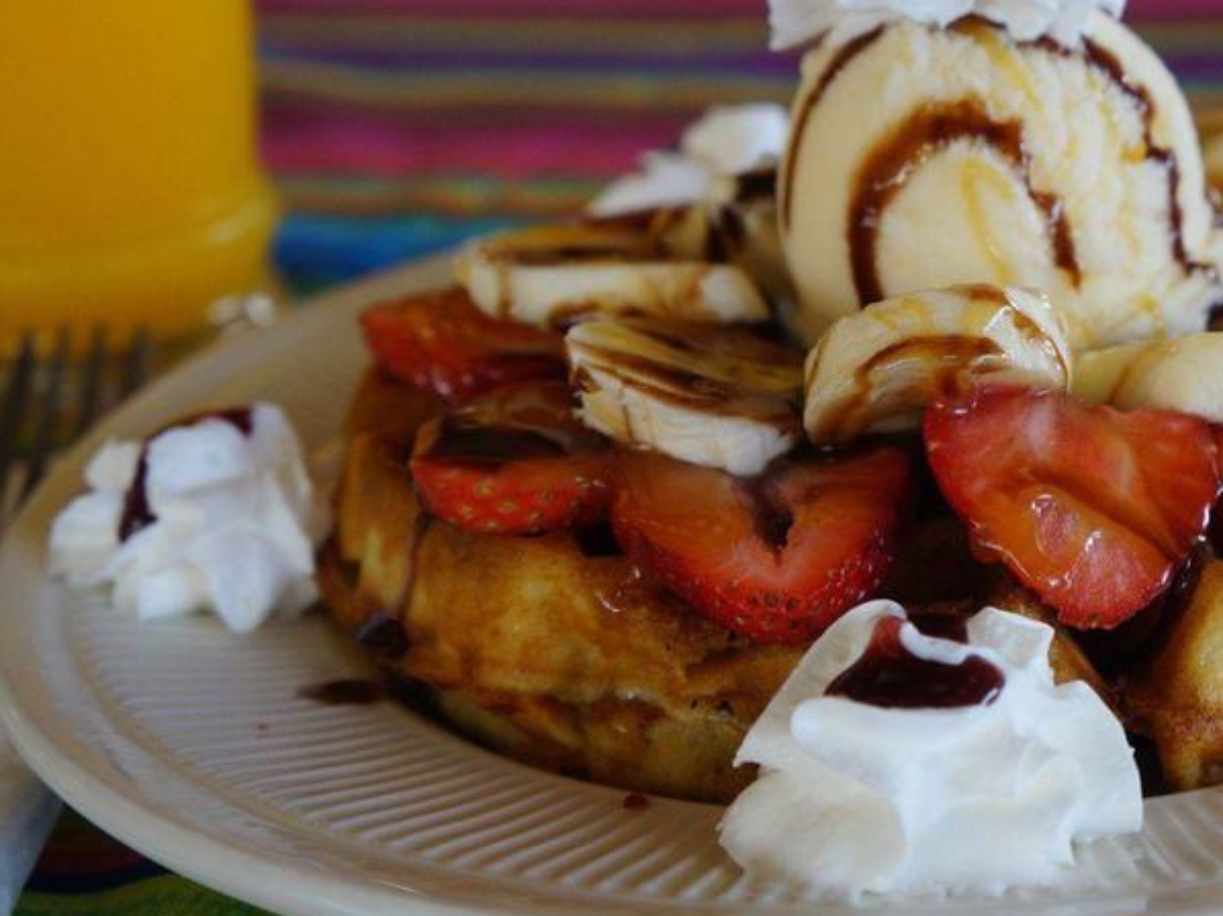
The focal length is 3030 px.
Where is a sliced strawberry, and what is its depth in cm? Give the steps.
Position in the image: (765, 536)
Edge pixels: (616, 536), (896, 536)
Span in the image = 896 - 616 = 280 px
Actual span ≈ 3.6 cm
Distance from the camera = focal length · actual span / span in the image = 3030 · 3.6 / 280 = 39.0 cm
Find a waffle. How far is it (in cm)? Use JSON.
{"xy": [1168, 677], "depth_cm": 38.4}
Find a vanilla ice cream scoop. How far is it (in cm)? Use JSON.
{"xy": [1003, 178], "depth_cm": 42.0}
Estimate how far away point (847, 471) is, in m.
0.393
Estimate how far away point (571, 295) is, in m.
0.443
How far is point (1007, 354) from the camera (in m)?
0.388
